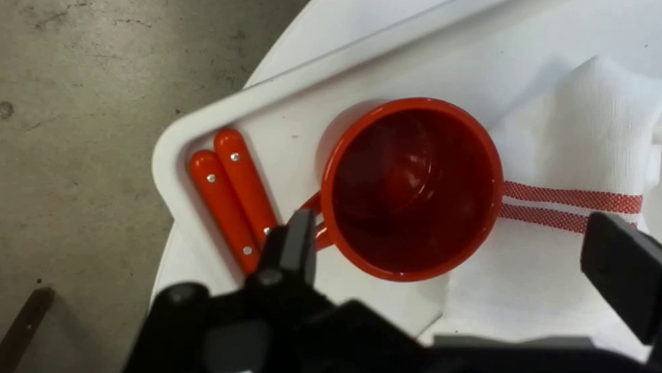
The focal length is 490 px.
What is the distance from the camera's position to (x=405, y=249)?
0.261 metres

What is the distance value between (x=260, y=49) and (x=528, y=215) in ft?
2.703

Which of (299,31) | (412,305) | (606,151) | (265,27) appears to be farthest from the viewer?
(265,27)

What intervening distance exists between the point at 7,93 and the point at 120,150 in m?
0.230

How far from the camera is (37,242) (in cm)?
109.9

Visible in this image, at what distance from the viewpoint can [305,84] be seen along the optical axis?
264 mm

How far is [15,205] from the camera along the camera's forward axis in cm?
106.9

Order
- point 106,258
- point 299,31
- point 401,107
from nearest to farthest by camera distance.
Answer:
point 401,107 < point 299,31 < point 106,258

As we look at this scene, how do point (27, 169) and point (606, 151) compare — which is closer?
point (606, 151)

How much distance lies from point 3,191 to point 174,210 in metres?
0.977

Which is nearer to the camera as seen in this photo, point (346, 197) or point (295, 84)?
point (295, 84)

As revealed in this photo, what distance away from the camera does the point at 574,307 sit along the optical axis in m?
0.285

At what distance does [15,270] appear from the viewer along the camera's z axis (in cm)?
111.1

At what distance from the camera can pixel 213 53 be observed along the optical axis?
1003 mm

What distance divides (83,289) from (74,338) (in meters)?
0.127

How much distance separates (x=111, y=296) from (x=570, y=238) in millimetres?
1108

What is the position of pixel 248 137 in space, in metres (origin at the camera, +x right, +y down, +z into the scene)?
(-0.048, -0.029, 0.287)

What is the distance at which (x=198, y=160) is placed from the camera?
0.278 m

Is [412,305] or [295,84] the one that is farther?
[412,305]

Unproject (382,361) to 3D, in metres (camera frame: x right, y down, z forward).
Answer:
(0.009, 0.030, 0.084)

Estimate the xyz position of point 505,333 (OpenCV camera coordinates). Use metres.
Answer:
(0.107, 0.090, 0.299)

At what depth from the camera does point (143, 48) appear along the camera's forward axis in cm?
99.0

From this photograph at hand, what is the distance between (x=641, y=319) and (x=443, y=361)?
0.257ft
